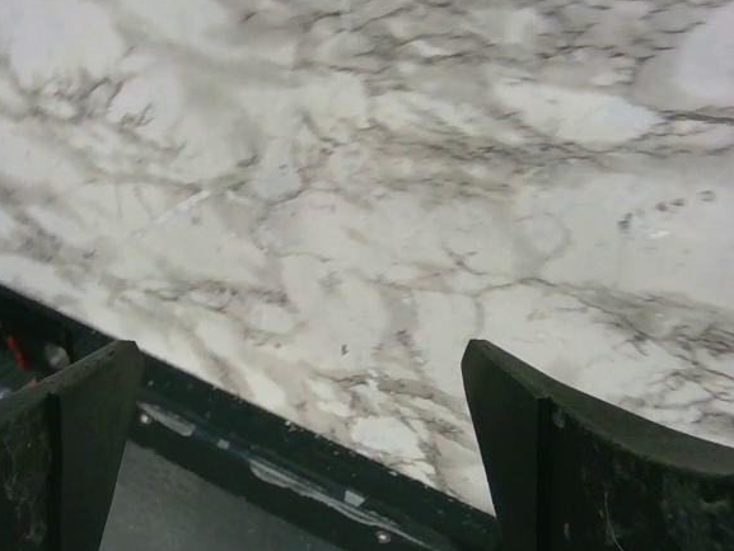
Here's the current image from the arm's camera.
Q1. From where the camera sits, does the surface at column 111, row 398 lie nearer than the surface at column 46, row 36? Answer yes or no.
A1. yes

Q2. From where the camera sits, does the surface at column 592, row 545 lie nearer than the surface at column 199, row 70? Answer yes or no.
A2. yes

Q3. From where the camera sits, does the surface at column 57, row 350 lie nearer than the surface at column 532, row 376? Answer yes or no.
A3. no

Q4. How far away from the viewer does the surface at column 66, row 456 sit? Use a full sentence.
A4. The distance from the camera to the surface at column 66, row 456 is 0.101 m.

Q5. Straight-line distance, the surface at column 592, row 545 to the surface at column 199, row 70? Use a full sentence.
A5. As the crow flies, the surface at column 592, row 545 to the surface at column 199, row 70 is 0.320 m.

Q6. How distant is the surface at column 111, row 398 from the surface at column 46, row 36? Use a full sentence.
A6. The distance of the surface at column 46, row 36 from the surface at column 111, row 398 is about 0.326 m.

